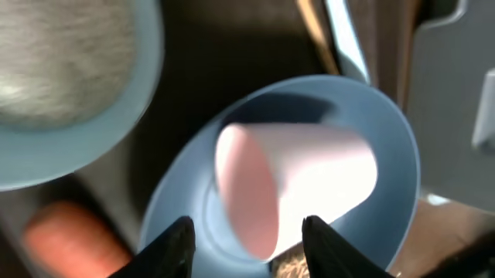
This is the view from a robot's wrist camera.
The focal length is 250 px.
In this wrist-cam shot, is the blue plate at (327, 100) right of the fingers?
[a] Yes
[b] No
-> [a] Yes
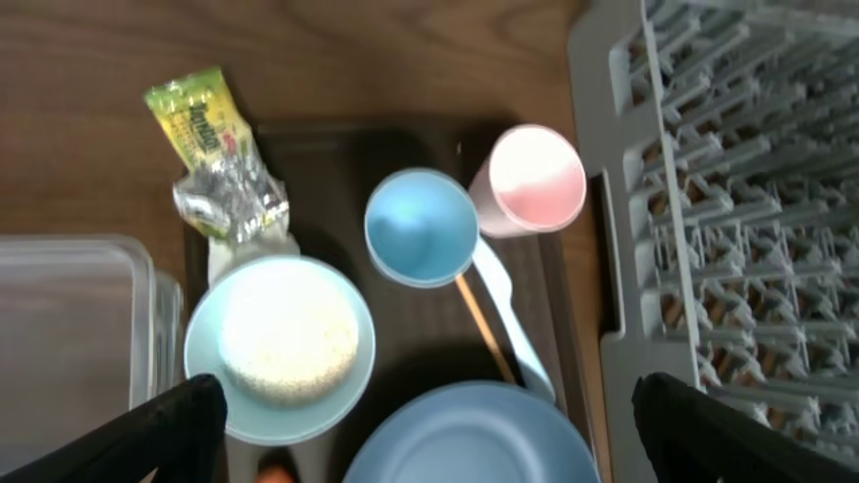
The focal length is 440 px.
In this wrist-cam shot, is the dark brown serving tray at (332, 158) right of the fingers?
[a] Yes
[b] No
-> [b] No
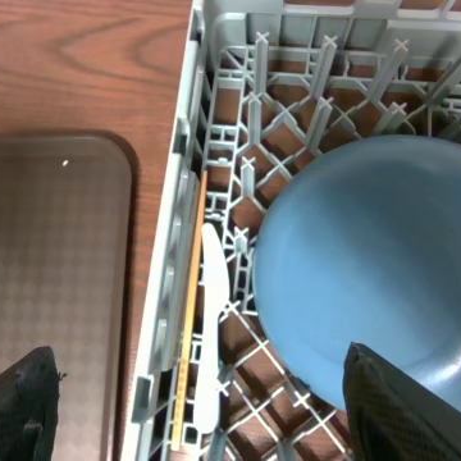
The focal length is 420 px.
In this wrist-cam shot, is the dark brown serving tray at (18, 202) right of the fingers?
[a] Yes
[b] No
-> [b] No
